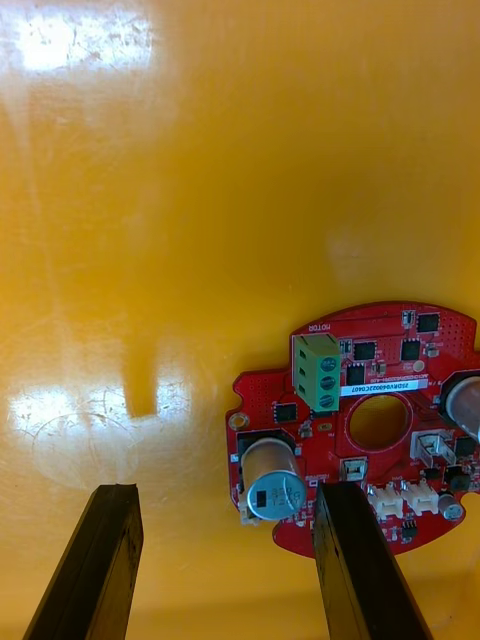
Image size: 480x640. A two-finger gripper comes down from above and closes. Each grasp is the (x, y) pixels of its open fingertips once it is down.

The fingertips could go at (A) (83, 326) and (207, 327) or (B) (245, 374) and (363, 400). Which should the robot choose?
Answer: B

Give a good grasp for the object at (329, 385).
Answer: [[256, 366], [368, 364]]

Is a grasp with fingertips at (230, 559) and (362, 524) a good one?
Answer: No

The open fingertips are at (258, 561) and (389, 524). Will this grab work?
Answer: No

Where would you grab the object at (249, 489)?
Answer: [[203, 480], [346, 441]]

